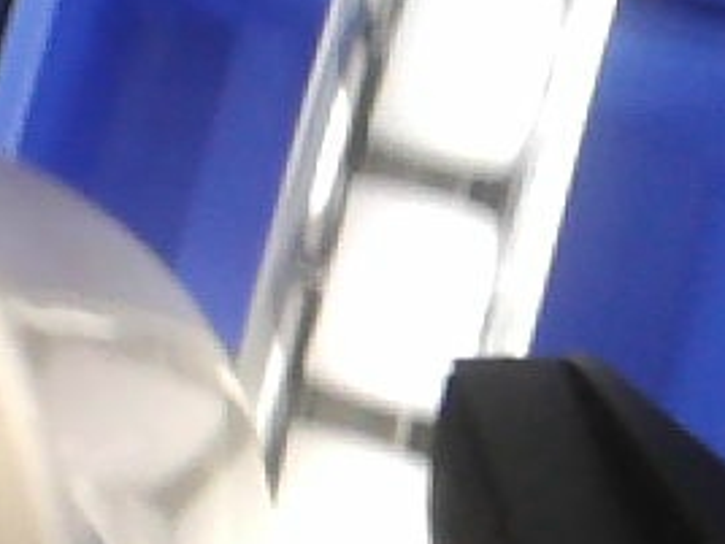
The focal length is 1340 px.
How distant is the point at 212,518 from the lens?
0.156m

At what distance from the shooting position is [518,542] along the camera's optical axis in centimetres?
10.1

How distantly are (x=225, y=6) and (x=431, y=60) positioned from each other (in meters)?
0.461

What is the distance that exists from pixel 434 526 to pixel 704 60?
482 millimetres

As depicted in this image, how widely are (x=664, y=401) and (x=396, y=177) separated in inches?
20.12

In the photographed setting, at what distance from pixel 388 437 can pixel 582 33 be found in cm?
6.5

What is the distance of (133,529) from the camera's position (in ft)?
0.420

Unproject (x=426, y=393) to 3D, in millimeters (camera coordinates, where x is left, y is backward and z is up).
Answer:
(-9, -197, -17)

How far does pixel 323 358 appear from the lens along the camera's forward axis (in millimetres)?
197

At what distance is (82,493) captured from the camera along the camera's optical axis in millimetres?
112

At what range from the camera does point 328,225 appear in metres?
0.197

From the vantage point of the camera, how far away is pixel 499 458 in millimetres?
108

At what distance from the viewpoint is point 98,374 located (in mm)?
124

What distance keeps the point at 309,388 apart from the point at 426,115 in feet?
0.141

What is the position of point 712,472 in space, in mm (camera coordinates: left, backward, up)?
(-24, -101, -14)

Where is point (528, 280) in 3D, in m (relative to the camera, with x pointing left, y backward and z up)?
(-0.023, -0.200, -0.001)

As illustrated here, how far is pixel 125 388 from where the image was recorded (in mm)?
131
